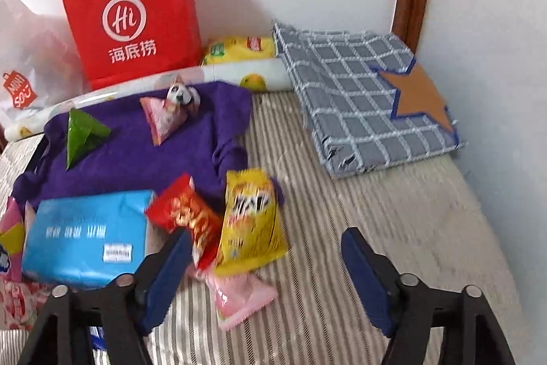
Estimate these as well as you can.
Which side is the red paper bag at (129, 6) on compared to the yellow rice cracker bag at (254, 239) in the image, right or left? left
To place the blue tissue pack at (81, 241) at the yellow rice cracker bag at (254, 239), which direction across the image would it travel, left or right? right
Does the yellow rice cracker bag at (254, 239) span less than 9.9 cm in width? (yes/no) yes
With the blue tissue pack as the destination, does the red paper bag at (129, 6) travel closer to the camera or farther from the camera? closer
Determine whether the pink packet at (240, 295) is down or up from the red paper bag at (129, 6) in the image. down
